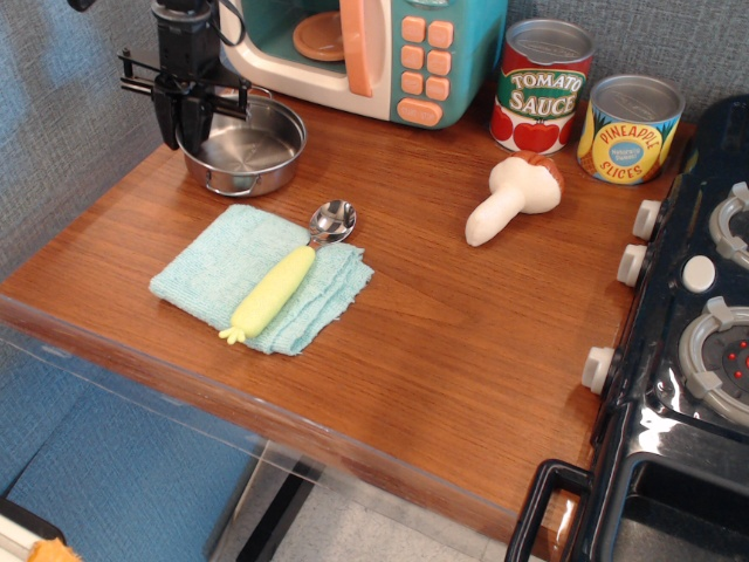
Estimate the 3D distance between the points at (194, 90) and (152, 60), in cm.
3.6
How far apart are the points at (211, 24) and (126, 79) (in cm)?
8.0
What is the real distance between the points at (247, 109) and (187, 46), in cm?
6.1
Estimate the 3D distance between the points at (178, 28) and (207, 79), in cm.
4.0
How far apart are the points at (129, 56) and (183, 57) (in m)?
0.050
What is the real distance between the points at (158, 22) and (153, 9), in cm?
0.9
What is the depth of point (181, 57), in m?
0.507
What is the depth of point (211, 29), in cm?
51.8
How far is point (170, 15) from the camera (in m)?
0.484
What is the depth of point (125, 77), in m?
0.540
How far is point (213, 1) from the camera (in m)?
0.515
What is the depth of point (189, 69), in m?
0.512
